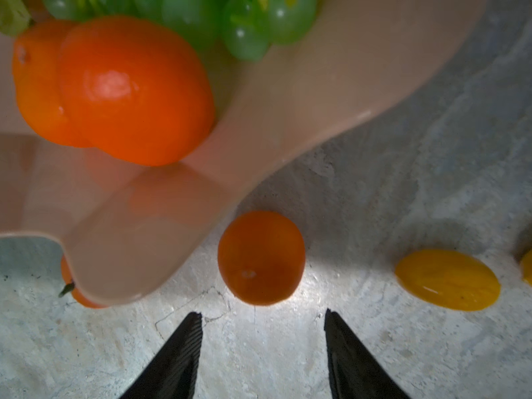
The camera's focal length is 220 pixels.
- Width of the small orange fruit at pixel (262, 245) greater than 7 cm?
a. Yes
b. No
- b.
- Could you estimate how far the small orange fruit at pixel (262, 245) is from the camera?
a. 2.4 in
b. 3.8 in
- b.
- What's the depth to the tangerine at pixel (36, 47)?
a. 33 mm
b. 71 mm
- b.
